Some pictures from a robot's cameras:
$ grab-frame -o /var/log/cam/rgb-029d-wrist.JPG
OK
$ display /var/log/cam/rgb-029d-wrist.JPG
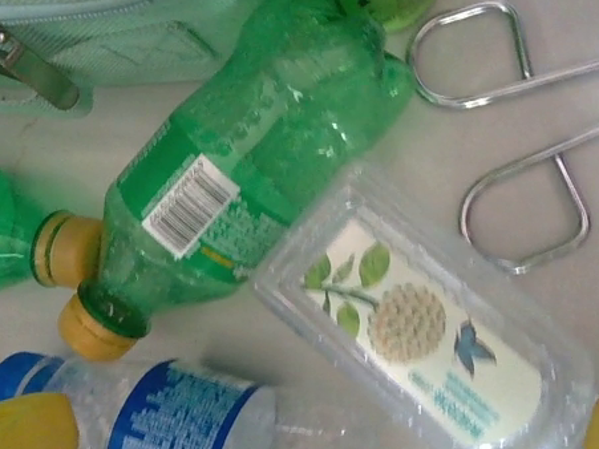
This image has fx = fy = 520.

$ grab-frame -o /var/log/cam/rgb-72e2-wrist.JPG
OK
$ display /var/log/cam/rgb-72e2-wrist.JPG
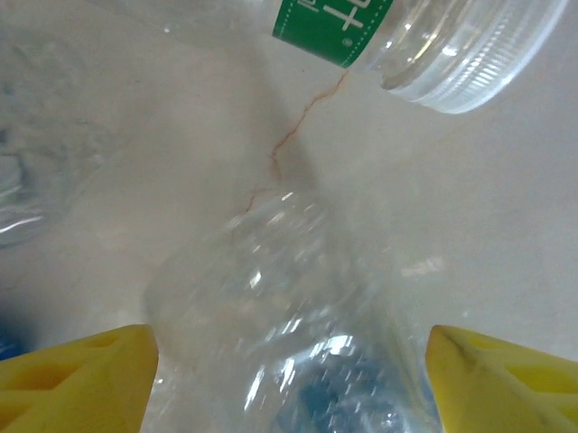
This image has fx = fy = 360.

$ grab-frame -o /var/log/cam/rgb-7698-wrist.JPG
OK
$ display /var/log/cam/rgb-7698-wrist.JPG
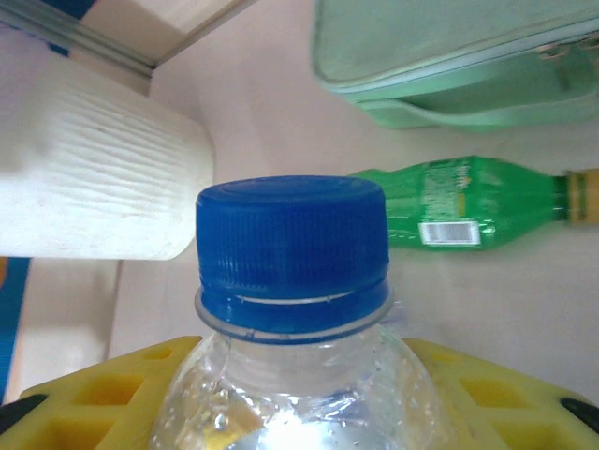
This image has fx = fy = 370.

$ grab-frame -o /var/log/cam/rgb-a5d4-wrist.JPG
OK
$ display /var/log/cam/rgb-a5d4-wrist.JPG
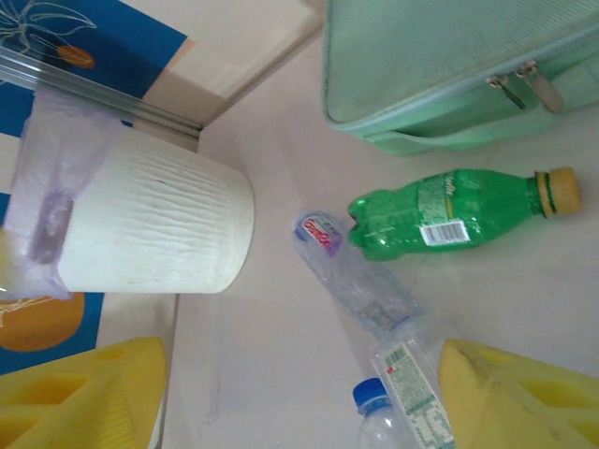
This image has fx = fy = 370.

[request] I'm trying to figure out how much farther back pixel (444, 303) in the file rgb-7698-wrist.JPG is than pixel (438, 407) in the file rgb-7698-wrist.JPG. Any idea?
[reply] About 0.199 meters further away.
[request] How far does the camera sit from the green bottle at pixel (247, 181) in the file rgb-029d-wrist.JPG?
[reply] The camera is 0.168 meters from the green bottle at pixel (247, 181) in the file rgb-029d-wrist.JPG.
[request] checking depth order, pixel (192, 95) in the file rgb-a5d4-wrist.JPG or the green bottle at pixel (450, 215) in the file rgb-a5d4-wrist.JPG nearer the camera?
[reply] The nearer one is the green bottle at pixel (450, 215) in the file rgb-a5d4-wrist.JPG.
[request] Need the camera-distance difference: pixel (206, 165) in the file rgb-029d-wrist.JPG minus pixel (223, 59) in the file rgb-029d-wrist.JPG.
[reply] My estimate is -0.039 meters.
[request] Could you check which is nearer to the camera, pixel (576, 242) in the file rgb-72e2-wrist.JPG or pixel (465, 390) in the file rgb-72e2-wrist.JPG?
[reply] The closer one is pixel (465, 390) in the file rgb-72e2-wrist.JPG.
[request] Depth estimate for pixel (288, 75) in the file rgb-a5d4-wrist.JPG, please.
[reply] 0.579 meters or so.
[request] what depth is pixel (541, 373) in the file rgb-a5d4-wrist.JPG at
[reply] Looks like 0.072 meters.
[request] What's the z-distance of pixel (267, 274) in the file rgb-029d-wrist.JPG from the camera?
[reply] Approximately 0.159 meters.
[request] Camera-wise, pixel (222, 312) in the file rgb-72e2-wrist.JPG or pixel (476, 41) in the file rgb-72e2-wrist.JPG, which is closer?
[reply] It looks like pixel (476, 41) in the file rgb-72e2-wrist.JPG is nearer.
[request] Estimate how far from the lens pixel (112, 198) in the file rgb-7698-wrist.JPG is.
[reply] I'd say 0.403 meters.
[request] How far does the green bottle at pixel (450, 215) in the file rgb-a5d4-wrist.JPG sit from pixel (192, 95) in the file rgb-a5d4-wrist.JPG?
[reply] 0.648 meters
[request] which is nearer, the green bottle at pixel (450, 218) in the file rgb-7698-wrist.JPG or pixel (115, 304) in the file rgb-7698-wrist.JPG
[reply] It's the green bottle at pixel (450, 218) in the file rgb-7698-wrist.JPG.
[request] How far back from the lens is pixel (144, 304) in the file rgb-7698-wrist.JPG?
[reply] Estimated at 0.581 meters.
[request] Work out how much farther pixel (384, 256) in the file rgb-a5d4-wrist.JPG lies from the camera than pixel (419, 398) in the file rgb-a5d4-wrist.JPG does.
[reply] Approximately 0.068 meters.
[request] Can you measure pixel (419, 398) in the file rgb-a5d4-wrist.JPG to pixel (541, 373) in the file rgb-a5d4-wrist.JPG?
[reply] About 0.194 meters, straight-line.
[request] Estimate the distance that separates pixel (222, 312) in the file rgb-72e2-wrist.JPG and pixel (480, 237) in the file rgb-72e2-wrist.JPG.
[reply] They're about 0.096 meters apart.
